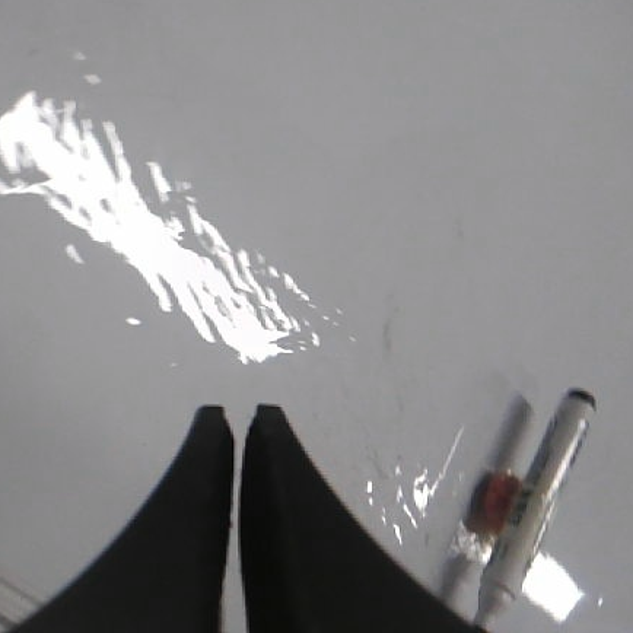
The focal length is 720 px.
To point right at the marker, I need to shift 0.128 m right and 0.144 m down.
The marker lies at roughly 0.315 m from the camera.
